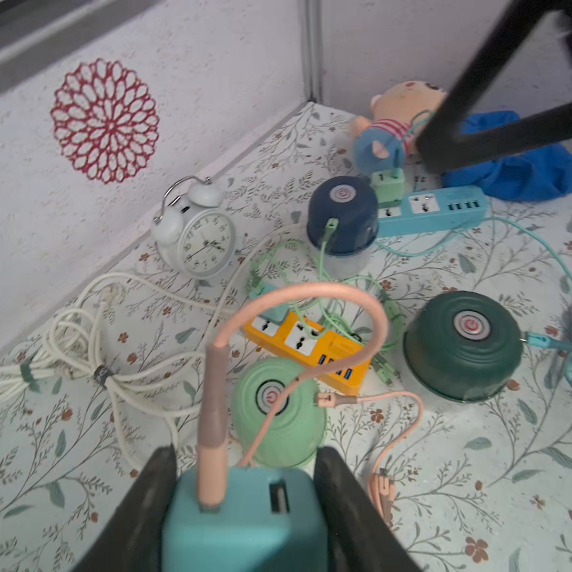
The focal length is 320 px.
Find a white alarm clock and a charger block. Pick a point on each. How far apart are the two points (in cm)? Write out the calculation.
White alarm clock: pixel (192, 229), depth ≈ 41.4 cm
Charger block: pixel (440, 209), depth ≈ 44.1 cm
Offset across the image ≈ 33.9 cm
Depth offset = 44.1 − 41.4 = 2.7 cm
Straight-line distance = √(offset across the image² + depth offset²) = √(33.9² + 2.7²) = 34.0 cm
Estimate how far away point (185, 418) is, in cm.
39.3
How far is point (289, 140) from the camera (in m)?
0.655
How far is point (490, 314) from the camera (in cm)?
27.5
